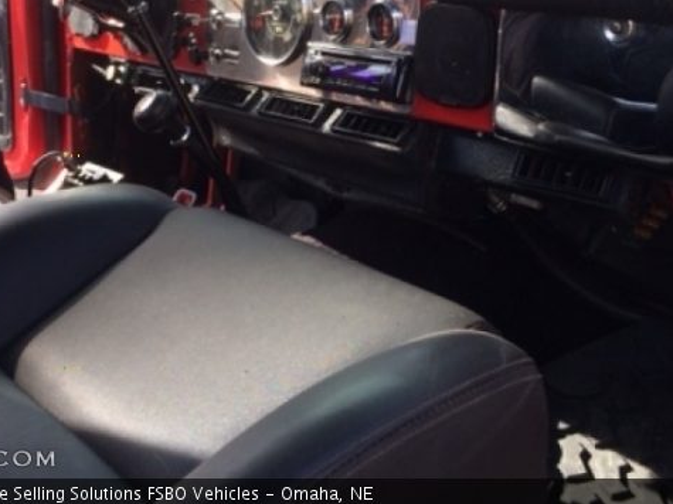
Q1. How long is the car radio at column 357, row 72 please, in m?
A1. Roughly 0.152 meters

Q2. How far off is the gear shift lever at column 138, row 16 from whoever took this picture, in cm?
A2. Roughly 217.1 centimeters

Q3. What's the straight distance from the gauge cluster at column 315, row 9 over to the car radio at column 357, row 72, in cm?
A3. Roughly 13.8 centimeters

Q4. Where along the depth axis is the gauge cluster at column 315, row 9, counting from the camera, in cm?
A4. Roughly 203.5 centimeters

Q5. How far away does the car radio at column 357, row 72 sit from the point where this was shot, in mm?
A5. Roughly 1958 millimeters

